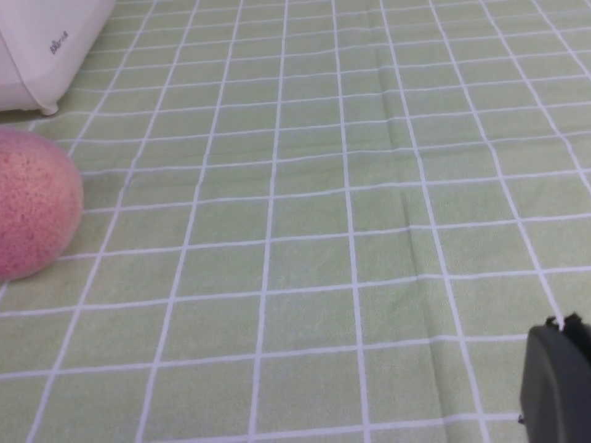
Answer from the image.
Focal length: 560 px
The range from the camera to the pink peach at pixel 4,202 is 28.6 centimeters.
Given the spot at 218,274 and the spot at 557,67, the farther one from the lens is the spot at 557,67.
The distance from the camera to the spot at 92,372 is 27.0 centimeters.
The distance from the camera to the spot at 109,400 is 25.7 centimeters.
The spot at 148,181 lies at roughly 37.9 centimeters from the camera.
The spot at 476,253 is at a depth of 29.1 centimeters.
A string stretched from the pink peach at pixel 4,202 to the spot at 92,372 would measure 9.4 centimeters.
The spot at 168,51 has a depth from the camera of 52.6 centimeters.
